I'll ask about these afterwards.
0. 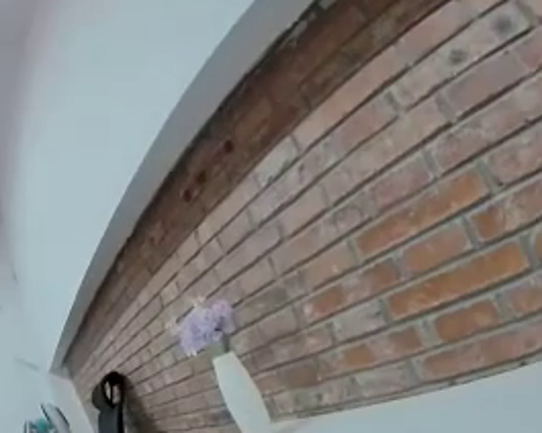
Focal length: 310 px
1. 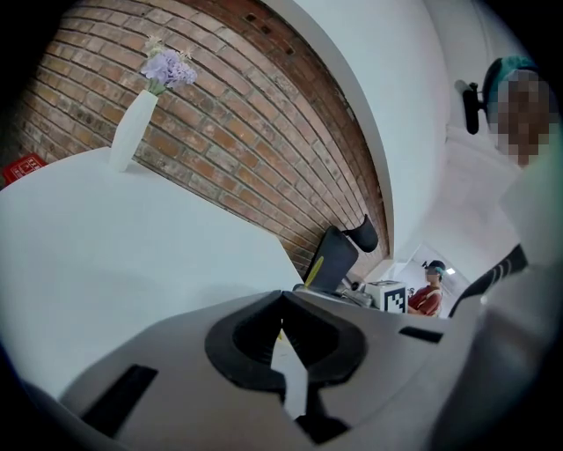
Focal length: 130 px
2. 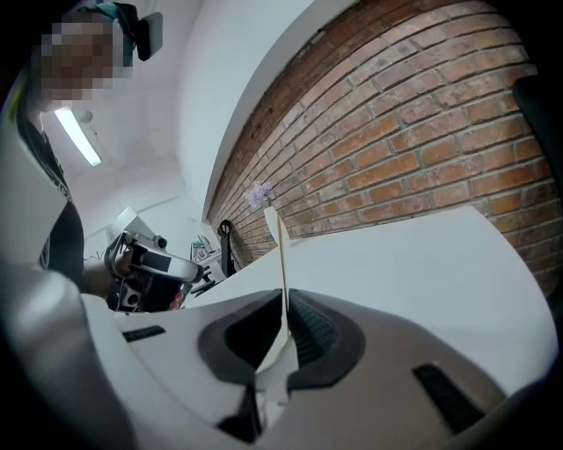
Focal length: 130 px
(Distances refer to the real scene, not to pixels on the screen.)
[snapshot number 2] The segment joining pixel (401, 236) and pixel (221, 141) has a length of 0.913 meters.
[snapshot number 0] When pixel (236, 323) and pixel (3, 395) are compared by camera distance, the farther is pixel (3, 395).
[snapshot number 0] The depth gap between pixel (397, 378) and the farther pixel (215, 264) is 0.306 meters.
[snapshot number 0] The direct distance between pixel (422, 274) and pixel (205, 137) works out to 0.590 meters.
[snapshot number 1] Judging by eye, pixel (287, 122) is 0.427 meters from the camera.
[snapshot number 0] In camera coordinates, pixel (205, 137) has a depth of 0.784 meters.
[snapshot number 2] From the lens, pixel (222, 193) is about 1.315 meters away.
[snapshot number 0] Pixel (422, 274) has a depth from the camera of 0.459 meters.
